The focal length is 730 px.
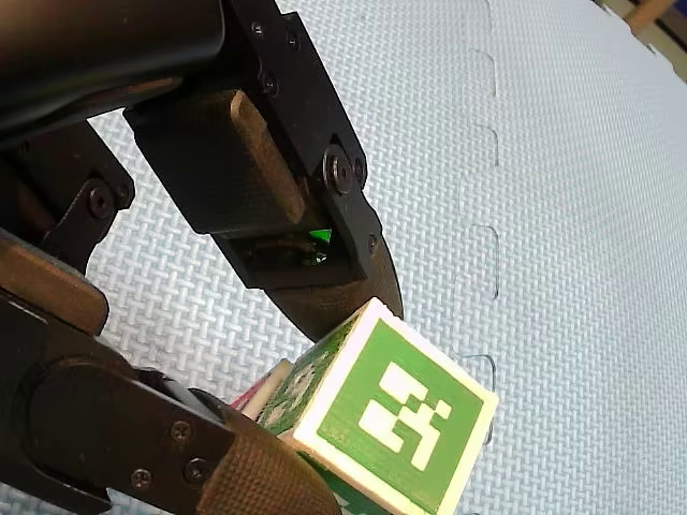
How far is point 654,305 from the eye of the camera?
0.37 metres

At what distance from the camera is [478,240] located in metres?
0.32

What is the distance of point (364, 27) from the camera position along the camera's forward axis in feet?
1.16

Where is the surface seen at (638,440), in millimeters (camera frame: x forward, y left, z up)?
(315, -173, -73)

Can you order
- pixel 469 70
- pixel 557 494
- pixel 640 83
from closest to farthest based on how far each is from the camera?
1. pixel 557 494
2. pixel 469 70
3. pixel 640 83

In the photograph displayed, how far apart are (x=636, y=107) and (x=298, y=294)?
46.5 centimetres

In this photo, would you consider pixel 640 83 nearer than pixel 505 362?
No

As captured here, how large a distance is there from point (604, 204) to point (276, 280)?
314 mm

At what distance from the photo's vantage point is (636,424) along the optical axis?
1.046 ft

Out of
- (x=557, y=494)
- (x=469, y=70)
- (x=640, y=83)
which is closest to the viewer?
(x=557, y=494)

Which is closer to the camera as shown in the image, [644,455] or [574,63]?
[644,455]

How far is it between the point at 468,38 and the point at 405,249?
182mm

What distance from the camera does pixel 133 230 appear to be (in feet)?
0.82

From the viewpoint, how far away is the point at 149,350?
0.23 meters

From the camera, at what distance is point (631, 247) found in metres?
0.39

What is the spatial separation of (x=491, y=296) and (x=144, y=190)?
6.02 inches

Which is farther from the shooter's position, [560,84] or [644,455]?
[560,84]

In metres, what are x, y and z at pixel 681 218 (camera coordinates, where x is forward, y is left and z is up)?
(0.446, -0.281, 0.055)

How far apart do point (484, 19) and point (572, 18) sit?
14.7 centimetres

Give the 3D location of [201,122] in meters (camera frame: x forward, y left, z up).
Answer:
(0.108, 0.014, 0.026)

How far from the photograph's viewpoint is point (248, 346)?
0.817 ft

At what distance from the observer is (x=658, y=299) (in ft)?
1.24

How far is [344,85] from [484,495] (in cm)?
19.0
